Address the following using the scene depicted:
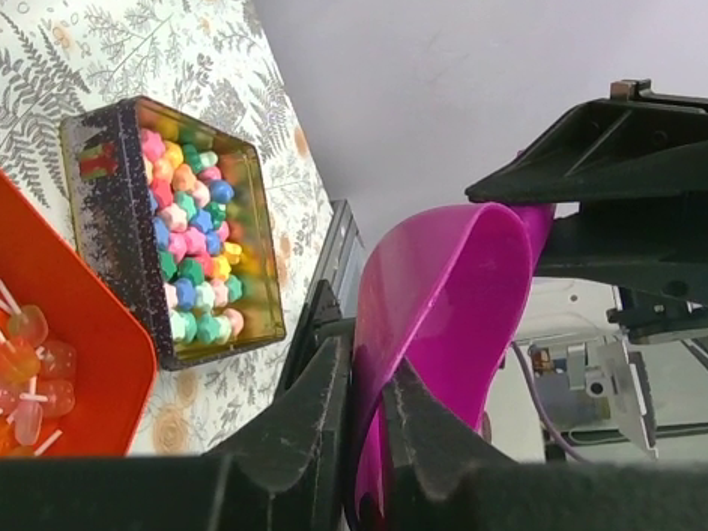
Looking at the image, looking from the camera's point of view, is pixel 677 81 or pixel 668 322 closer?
pixel 668 322

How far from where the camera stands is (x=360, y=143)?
0.85m

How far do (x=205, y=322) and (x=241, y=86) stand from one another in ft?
0.98

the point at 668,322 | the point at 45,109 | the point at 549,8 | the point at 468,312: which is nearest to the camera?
the point at 468,312

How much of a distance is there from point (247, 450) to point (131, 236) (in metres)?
0.30

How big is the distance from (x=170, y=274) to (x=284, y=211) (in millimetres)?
289

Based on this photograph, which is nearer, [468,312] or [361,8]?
[468,312]

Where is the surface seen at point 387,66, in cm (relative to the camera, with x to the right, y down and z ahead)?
(4.4, -26.0, 78.0)

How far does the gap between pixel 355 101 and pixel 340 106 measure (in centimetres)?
2.2

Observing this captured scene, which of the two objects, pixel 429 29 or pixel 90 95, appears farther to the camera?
pixel 429 29

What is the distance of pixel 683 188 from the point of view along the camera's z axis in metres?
0.21

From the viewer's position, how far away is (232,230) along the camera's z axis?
0.52 meters

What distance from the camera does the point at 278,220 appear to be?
0.67 metres

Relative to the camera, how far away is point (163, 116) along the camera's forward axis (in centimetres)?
40.9

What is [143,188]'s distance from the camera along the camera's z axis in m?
0.35

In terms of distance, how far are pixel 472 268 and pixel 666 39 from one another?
2.199 ft

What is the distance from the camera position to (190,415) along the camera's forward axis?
44.5 cm

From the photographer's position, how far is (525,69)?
75.9 centimetres

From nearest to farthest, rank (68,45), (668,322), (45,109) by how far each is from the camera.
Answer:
(45,109) < (68,45) < (668,322)

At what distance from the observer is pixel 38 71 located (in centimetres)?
36.3

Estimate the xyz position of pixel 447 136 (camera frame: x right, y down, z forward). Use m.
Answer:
(0.131, -0.181, 0.828)

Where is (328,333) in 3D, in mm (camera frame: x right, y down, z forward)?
(-29, 79, 686)

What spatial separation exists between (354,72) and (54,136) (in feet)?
1.62
